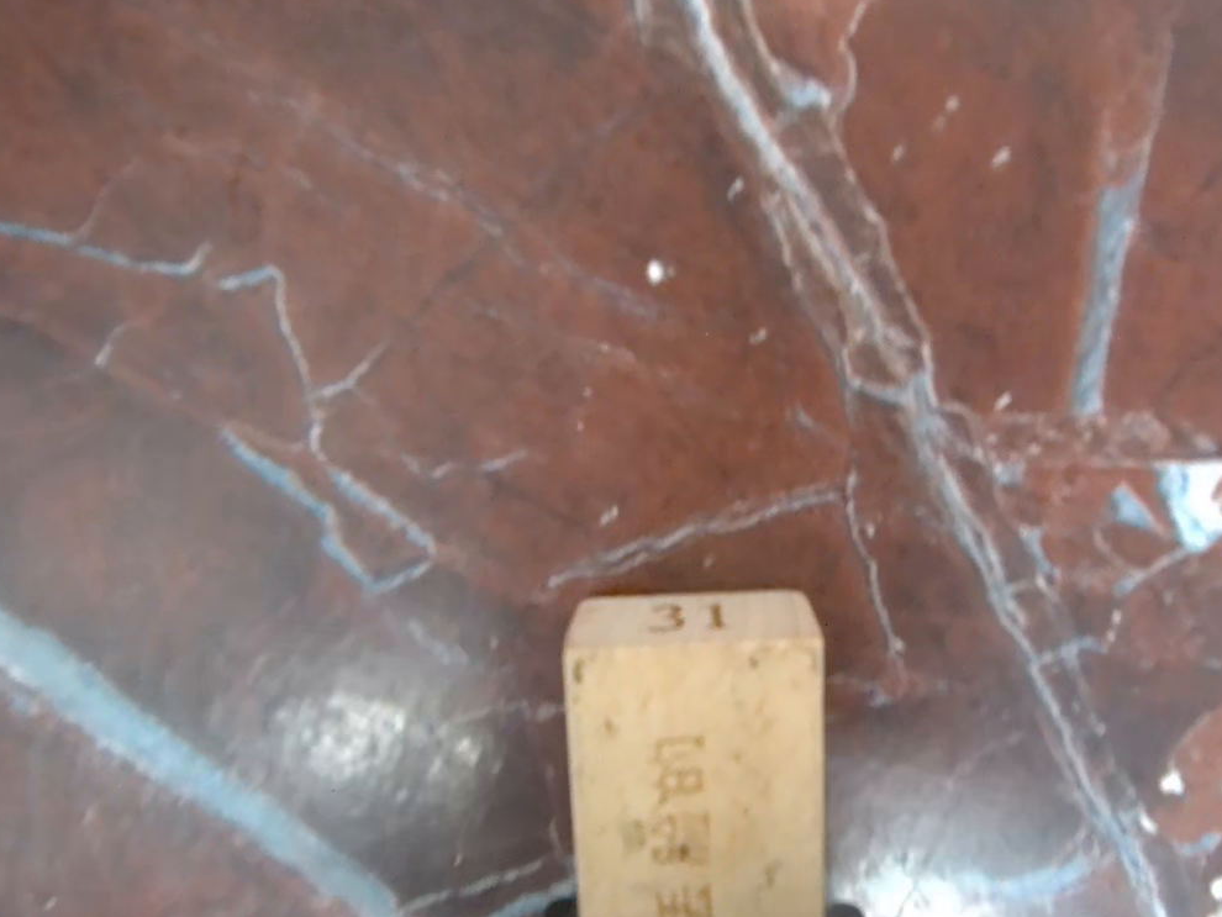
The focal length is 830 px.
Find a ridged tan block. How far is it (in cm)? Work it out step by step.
Pixel: (690, 675)
Edge pixels: (579, 910), (824, 909)
Span in the image = √((824 - 579)² + (910 - 909)²) = 245 px
Real span ≈ 2.4 cm
Distance from the camera = focal length × real span / span in the image = 830 × 2.4 / 245 = 8.1 cm
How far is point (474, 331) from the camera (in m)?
0.09
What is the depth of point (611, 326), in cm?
8.9
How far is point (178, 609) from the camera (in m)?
0.09
